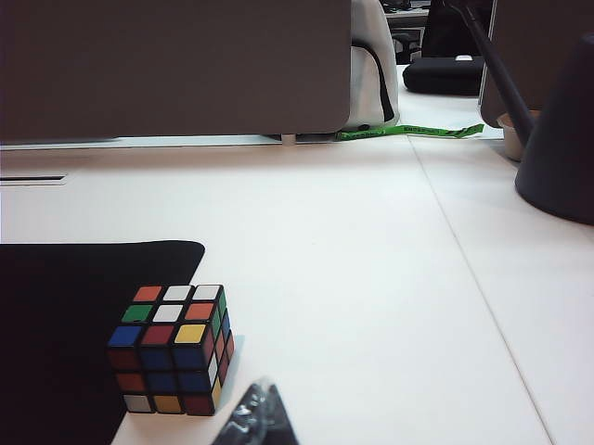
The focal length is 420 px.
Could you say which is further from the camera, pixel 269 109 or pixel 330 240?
pixel 269 109

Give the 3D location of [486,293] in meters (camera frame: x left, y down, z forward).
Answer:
(-0.154, 0.060, 0.354)

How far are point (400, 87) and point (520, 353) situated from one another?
86.2 cm

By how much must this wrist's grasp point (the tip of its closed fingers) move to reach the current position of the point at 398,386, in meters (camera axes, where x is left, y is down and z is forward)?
(-0.072, 0.071, 0.181)

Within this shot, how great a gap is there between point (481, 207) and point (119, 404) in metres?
0.410

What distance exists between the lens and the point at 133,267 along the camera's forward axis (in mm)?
406

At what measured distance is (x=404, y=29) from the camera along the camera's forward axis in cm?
340.1

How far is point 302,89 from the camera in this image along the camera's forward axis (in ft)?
2.138

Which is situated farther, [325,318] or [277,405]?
[325,318]

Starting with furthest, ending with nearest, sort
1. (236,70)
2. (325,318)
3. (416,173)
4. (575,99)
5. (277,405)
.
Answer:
(236,70) → (416,173) → (575,99) → (325,318) → (277,405)

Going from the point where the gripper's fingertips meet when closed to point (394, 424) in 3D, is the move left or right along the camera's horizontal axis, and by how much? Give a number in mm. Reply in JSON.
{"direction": "right", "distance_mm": 64}

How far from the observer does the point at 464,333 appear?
315 mm

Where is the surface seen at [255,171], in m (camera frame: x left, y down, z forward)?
(0.067, -0.071, 0.607)

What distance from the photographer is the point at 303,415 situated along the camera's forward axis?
0.260 metres

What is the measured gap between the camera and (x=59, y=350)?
0.313 metres

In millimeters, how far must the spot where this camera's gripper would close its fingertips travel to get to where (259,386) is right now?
200

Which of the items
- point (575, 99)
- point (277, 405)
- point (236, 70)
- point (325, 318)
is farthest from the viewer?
point (236, 70)

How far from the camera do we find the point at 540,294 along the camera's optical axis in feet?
1.147

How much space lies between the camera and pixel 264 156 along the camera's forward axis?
0.664 metres

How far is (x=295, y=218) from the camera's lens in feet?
1.580

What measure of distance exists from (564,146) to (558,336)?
22.6cm

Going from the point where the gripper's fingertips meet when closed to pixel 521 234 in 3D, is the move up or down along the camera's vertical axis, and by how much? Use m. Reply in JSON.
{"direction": "up", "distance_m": 0.024}

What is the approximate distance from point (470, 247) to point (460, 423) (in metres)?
0.201

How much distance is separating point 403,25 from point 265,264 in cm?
352.3

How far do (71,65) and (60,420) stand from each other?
22.74 inches

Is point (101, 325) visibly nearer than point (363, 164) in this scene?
Yes

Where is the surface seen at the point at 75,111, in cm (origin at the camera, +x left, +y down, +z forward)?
(37.2, -18.0, 69.7)
